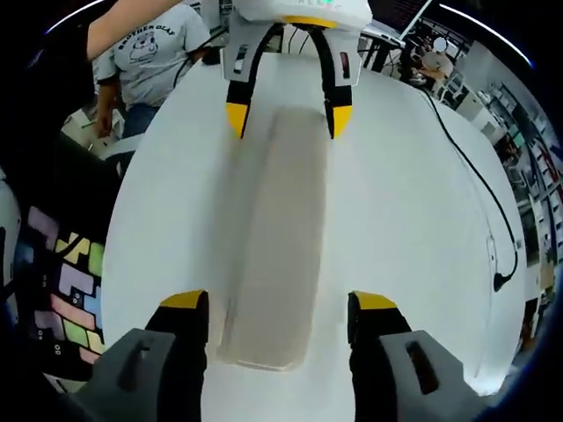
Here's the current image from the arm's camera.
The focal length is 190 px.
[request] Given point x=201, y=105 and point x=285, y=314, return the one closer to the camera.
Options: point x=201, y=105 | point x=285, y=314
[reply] point x=285, y=314
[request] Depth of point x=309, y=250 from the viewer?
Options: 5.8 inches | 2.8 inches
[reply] 5.8 inches
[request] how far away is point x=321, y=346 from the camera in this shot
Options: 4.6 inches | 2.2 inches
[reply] 4.6 inches
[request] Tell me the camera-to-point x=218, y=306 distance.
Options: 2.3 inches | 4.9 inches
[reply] 4.9 inches
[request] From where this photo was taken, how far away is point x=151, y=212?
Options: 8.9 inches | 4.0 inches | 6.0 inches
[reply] 6.0 inches
